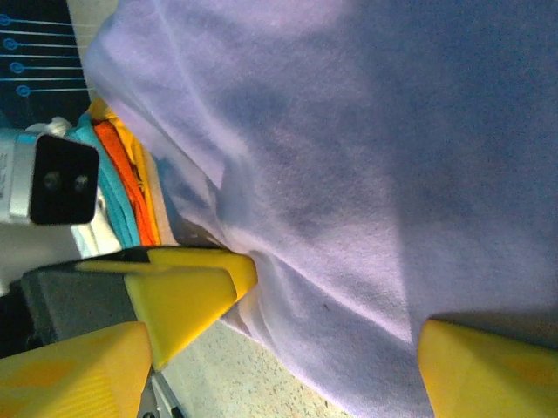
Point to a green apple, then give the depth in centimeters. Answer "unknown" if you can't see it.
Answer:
unknown
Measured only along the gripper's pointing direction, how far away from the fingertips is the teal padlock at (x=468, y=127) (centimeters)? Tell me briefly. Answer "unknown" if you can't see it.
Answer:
unknown
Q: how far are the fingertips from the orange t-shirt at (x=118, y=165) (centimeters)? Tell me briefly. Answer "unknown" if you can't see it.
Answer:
Looks like 31 centimetres.
